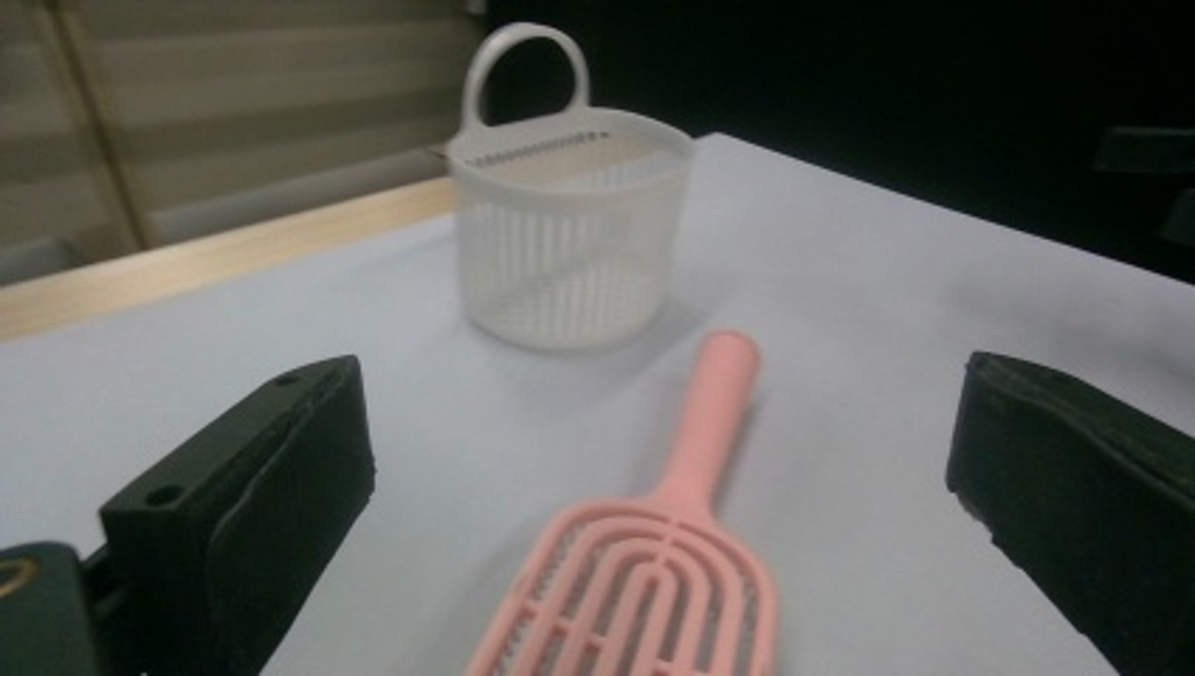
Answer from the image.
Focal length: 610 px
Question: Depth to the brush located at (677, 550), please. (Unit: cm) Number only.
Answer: 19.2

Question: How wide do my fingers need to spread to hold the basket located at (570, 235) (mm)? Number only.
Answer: 116

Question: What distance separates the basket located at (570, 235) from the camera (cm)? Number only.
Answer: 27.0

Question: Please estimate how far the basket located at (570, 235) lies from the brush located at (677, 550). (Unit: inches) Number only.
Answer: 5.6

